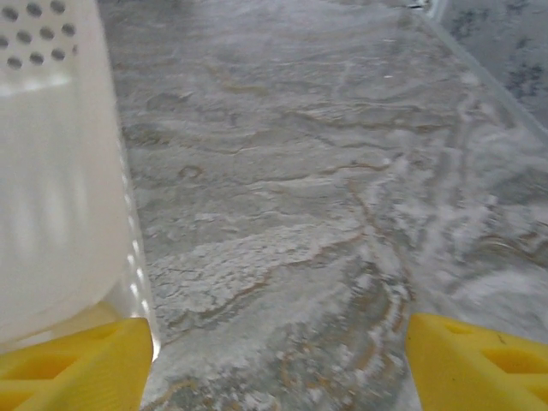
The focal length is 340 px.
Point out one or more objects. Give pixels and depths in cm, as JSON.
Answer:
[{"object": "basket wall", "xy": [51, 189], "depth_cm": 19.6}]

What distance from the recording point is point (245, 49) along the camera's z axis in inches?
11.63

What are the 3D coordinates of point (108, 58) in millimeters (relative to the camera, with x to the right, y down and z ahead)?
(-145, -128, 288)

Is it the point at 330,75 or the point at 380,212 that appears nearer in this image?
the point at 380,212

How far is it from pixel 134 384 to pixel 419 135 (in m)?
0.216

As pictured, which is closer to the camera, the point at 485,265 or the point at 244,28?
the point at 485,265

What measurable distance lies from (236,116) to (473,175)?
0.527 feet

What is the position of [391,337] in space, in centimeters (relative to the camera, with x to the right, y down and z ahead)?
(5.2, 5.8, 14.7)

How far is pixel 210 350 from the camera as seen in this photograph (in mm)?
144

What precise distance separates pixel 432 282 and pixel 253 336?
0.295 feet

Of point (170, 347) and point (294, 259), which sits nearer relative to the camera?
point (170, 347)

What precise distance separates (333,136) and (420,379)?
16.7 centimetres

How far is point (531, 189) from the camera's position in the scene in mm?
198

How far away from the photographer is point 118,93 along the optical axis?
25.6 cm

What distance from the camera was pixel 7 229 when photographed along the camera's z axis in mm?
180

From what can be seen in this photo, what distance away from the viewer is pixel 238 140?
22.4 cm

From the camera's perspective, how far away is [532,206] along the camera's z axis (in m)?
0.190

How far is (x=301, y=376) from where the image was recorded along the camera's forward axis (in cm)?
13.8
